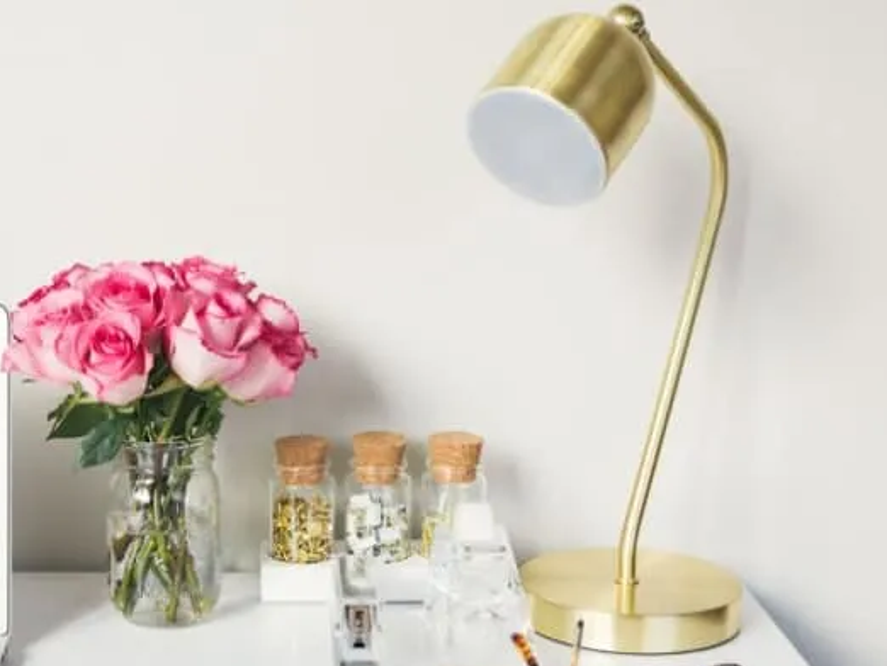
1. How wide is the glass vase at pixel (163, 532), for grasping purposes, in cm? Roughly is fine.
approximately 7 cm
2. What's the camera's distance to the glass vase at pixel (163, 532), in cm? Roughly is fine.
approximately 148 cm
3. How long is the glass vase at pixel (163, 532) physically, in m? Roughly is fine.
approximately 0.12 m
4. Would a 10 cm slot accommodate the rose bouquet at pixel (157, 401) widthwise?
no
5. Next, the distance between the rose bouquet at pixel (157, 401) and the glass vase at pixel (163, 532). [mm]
approximately 84 mm
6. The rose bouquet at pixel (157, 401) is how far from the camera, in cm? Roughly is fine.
approximately 146 cm
